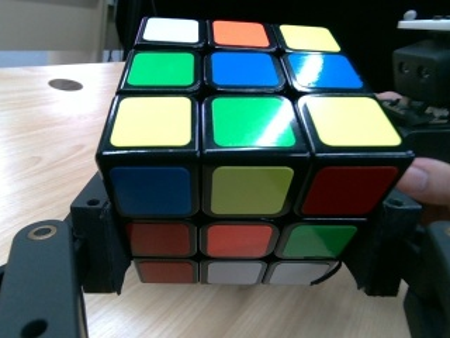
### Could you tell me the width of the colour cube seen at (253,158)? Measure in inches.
2.6

